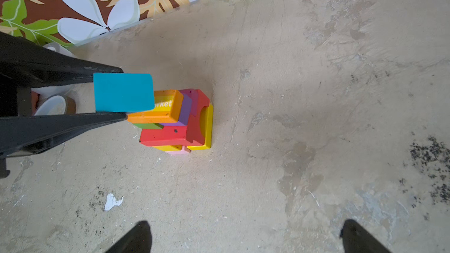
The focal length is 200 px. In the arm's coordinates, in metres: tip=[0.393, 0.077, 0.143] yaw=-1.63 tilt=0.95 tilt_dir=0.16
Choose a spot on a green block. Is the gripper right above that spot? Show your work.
Green block: at (147, 126)
Going straight down, the gripper lands at: (280, 226)
Error right in the image ≈ -0.128 m
Error up in the image ≈ 0.094 m
Image right, in the arm's axes = (cos(yaw), sin(yaw)) = (cos(-1.63), sin(-1.63)) = (-0.059, -0.998)
Image up, in the arm's axes = (-sin(yaw), cos(yaw)) = (0.998, -0.059)
Move = error right * image right + error up * image up = -0.128 * (-0.059, -0.998) + 0.094 * (0.998, -0.059) = (0.101, 0.122) m
Target = tip + move = (0.393, 0.077) + (0.101, 0.122) = (0.494, 0.199) m
Length of the move = sqrt(0.101^2 + 0.122^2) = 0.158 m
Lined up (within 0.02 m)? 0.158 >= 0.02, so no
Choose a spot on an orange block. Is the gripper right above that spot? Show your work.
Orange block: at (165, 113)
Going straight down, the gripper lands at: (280, 226)
Error right in the image ≈ -0.089 m
Error up in the image ≈ 0.091 m
Image right, in the arm's axes = (cos(yaw), sin(yaw)) = (cos(-1.63), sin(-1.63)) = (-0.059, -0.998)
Image up, in the arm's axes = (-sin(yaw), cos(yaw)) = (0.998, -0.059)
Move = error right * image right + error up * image up = -0.089 * (-0.059, -0.998) + 0.091 * (0.998, -0.059) = (0.096, 0.083) m
Target = tip + move = (0.393, 0.077) + (0.096, 0.083) = (0.489, 0.160) m
Length of the move = sqrt(0.096^2 + 0.083^2) = 0.127 m
Lined up (within 0.02 m)? 0.127 >= 0.02, so no
